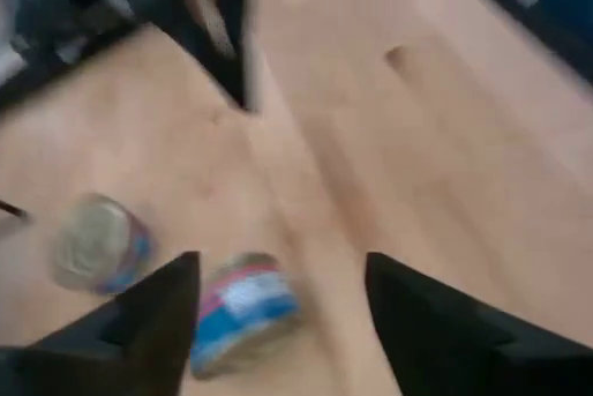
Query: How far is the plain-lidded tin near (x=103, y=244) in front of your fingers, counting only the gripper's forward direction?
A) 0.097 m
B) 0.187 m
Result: B
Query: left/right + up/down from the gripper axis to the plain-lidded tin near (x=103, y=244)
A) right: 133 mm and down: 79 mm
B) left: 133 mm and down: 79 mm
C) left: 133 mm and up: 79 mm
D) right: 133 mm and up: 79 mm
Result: B
